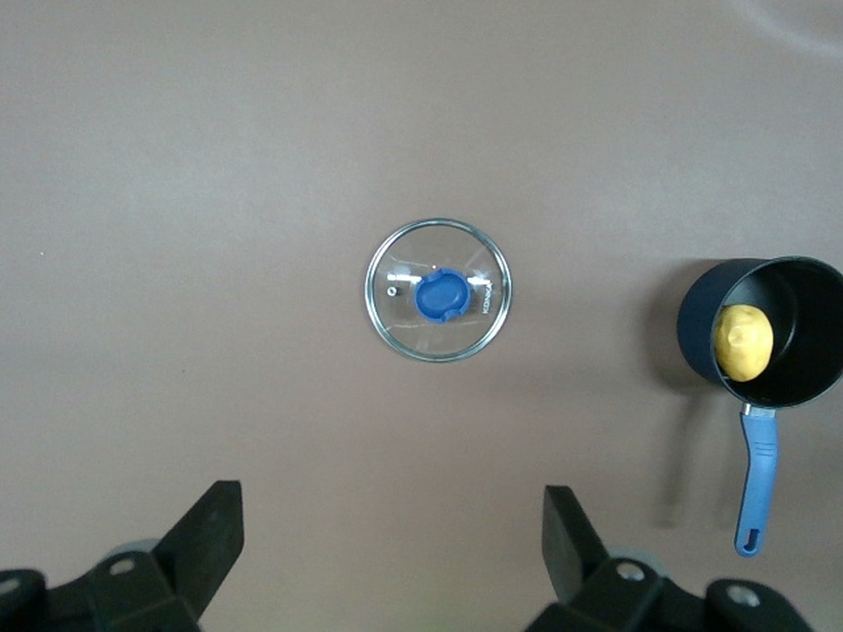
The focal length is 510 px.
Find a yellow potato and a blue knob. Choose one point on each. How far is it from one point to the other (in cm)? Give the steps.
Yellow potato: at (744, 329), depth ≈ 56.1 cm
Blue knob: at (443, 292), depth ≈ 56.9 cm
Offset across the image ≈ 33.7 cm
Depth offset = 56.9 - 56.1 = 0.8 cm
Distance = √(offset across the image² + depth offset²) = √(33.7² + 0.8²) = 33.7 cm
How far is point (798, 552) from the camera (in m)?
0.685
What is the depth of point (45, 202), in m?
0.578
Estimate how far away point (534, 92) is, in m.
0.584
